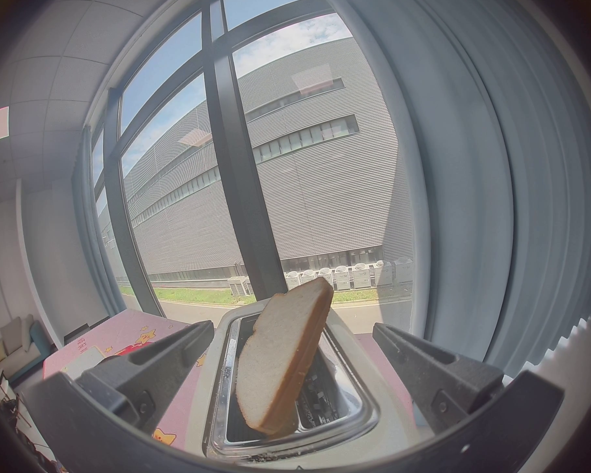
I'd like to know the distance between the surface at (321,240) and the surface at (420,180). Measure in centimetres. 42.2
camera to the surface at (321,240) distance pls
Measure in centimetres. 68.2
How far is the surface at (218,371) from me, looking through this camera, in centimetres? 10.4
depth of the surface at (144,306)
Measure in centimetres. 118.3
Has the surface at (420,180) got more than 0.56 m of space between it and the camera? No
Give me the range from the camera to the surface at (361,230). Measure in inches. 24.5
